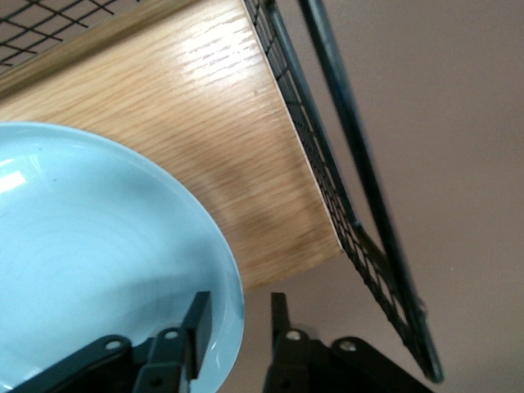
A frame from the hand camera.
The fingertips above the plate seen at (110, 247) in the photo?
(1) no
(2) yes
(1) no
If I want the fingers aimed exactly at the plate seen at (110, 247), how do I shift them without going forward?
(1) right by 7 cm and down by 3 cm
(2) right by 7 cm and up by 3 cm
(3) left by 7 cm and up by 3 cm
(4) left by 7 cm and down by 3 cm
(3) left by 7 cm and up by 3 cm
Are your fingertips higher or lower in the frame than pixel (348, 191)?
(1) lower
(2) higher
(1) lower
